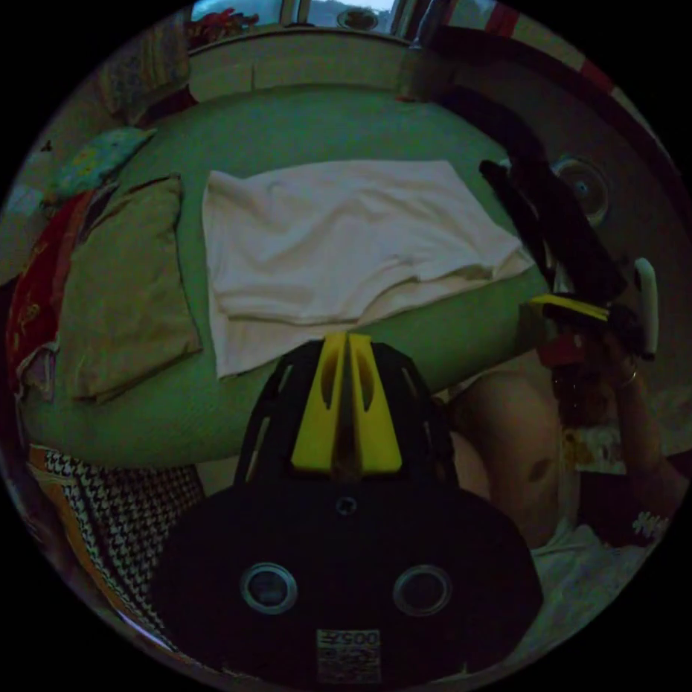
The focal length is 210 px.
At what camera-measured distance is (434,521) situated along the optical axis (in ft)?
0.134

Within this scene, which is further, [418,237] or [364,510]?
[418,237]

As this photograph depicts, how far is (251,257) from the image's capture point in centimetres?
30.2

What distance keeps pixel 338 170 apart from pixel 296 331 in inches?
15.18

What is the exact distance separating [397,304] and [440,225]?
21.9 cm

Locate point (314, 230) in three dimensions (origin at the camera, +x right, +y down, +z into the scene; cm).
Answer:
(-5.5, -20.0, 32.8)

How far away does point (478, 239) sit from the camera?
362mm

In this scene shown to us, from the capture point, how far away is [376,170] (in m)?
0.385

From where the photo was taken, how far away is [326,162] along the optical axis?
1.242 feet

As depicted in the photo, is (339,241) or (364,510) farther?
(339,241)

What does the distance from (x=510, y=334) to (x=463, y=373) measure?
14.1 cm

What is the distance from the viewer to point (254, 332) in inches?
11.68

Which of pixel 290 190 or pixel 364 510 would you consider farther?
pixel 290 190

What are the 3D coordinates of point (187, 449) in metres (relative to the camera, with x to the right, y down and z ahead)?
(-0.274, 0.176, 0.273)

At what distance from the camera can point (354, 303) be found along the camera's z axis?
0.984ft

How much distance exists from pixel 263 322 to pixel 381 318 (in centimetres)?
17.9

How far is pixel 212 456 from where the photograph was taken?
28.6cm

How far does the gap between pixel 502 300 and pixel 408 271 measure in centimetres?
22.5

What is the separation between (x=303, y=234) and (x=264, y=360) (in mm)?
218

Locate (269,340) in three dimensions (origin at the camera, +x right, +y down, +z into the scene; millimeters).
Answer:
(-113, -9, 298)

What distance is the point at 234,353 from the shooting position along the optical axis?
0.925 ft
